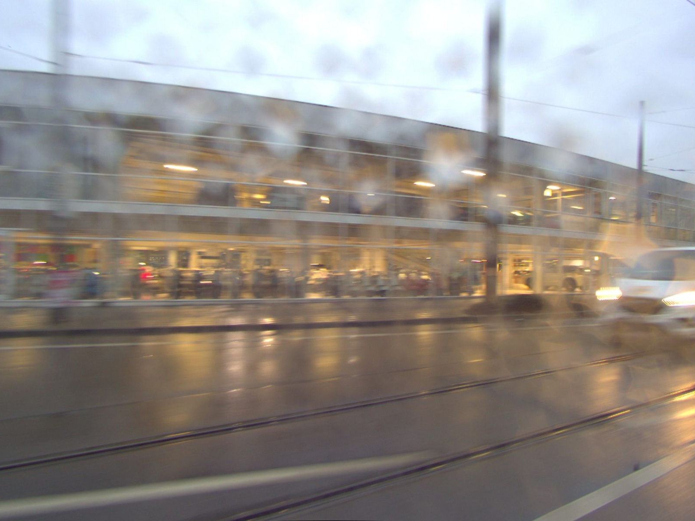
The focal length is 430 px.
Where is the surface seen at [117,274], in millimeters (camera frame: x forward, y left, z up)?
(14625, 8033, -478)

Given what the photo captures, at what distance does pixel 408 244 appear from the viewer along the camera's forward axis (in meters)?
17.6

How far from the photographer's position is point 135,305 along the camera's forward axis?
517 inches

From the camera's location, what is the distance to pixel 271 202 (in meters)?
16.7

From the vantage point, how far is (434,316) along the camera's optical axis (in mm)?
12308

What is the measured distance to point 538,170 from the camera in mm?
22494

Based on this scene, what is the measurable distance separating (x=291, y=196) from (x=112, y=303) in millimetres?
7375

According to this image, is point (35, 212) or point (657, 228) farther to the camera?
point (657, 228)

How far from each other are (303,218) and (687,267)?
11470 millimetres

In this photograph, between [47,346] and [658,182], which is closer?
[47,346]

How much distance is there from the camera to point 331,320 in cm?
1121

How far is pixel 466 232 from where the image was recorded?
19.2 metres

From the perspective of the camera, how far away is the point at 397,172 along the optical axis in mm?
21819

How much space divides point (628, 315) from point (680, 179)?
88.2 ft

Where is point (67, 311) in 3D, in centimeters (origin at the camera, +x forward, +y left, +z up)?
(1128, 755, -131)

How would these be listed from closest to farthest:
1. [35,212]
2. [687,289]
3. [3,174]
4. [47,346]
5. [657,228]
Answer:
[687,289]
[47,346]
[3,174]
[35,212]
[657,228]

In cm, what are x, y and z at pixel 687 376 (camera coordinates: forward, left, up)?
(852, -659, -216)

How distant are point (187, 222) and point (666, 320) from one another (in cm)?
1415

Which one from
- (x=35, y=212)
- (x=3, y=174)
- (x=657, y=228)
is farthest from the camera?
(x=657, y=228)

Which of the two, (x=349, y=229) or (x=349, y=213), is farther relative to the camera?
(x=349, y=229)

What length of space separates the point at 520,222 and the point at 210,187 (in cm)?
1411

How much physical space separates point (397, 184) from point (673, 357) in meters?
18.9

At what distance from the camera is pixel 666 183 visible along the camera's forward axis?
2850 centimetres
